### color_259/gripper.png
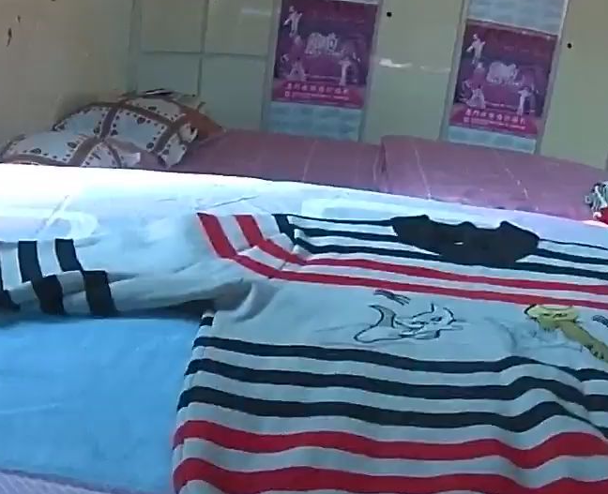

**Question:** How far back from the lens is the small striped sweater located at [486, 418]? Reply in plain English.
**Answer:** The z-distance from the camera to the small striped sweater located at [486, 418] is 0.41 m.

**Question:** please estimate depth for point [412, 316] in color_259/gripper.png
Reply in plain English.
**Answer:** The camera sees point [412, 316] in color_259/gripper.png at a depth of 0.55 m.

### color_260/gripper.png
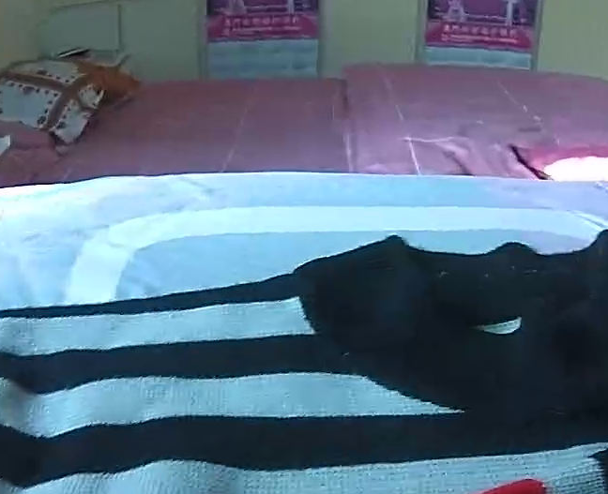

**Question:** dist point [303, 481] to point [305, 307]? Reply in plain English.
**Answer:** In the real scene, point [303, 481] and point [305, 307] are separated by 0.08 m, point to point.

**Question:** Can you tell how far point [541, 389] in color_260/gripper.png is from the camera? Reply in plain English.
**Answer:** Point [541, 389] in color_260/gripper.png is at a depth of 0.20 m.

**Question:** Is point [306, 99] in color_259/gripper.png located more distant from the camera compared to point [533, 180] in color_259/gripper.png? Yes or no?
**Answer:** yes

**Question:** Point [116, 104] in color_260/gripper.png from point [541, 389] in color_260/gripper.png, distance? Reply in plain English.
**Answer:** Point [116, 104] in color_260/gripper.png and point [541, 389] in color_260/gripper.png are 1.69 m apart.

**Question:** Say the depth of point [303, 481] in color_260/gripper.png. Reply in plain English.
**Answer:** Seen from the camera, point [303, 481] in color_260/gripper.png lies at a depth of 0.17 m.

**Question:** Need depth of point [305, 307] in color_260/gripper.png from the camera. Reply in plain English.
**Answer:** Point [305, 307] in color_260/gripper.png lies at roughly 0.24 m from the camera.

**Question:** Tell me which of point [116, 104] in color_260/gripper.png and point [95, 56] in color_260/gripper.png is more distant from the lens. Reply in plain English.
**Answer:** Given point [116, 104] in color_260/gripper.png and point [95, 56] in color_260/gripper.png, the farther one from the lens is point [95, 56] in color_260/gripper.png.

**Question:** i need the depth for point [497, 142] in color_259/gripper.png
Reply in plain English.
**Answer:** The range from the camera to point [497, 142] in color_259/gripper.png is 2.93 m.

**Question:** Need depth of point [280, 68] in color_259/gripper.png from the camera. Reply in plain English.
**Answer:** Looking through the camera, point [280, 68] in color_259/gripper.png is about 2.88 m away.

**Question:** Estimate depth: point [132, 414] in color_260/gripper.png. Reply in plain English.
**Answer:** Point [132, 414] in color_260/gripper.png sits 0.19 m from the camera.

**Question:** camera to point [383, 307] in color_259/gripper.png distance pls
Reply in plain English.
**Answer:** The depth of point [383, 307] in color_259/gripper.png is 0.56 m.

